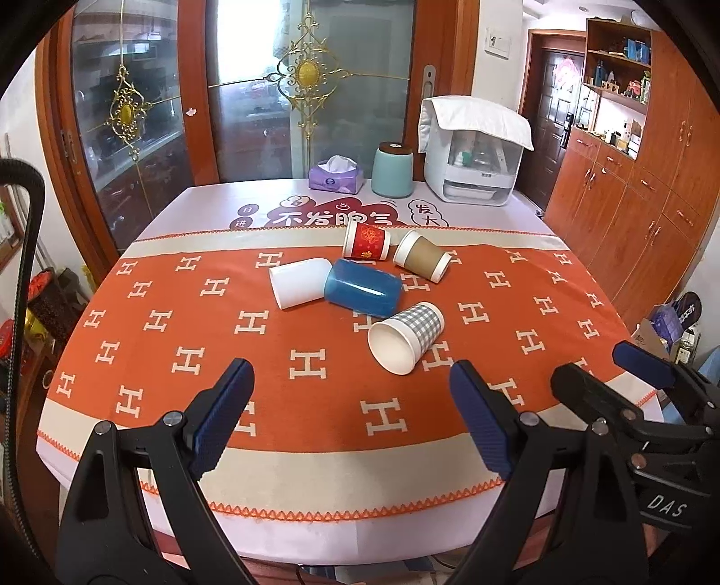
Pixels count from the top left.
The surface at x=227, y=260 or the surface at x=380, y=168, farther from camera? -> The surface at x=380, y=168.
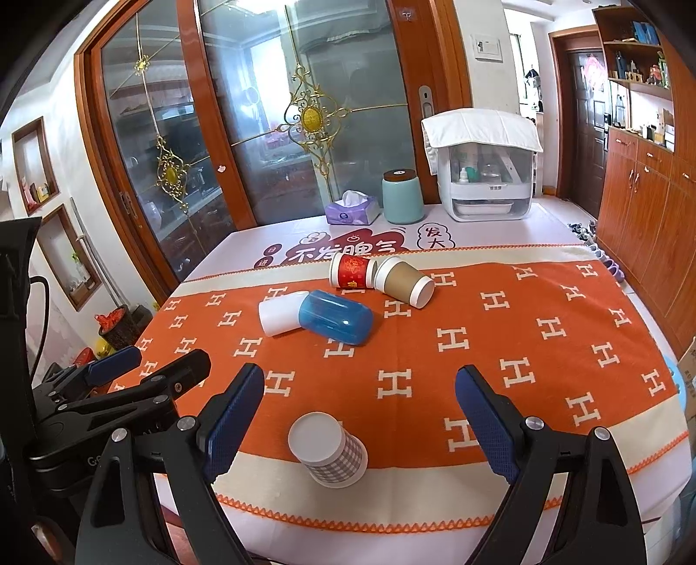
The surface at x=248, y=400 or the surface at x=213, y=133, farther from camera? -> The surface at x=213, y=133.
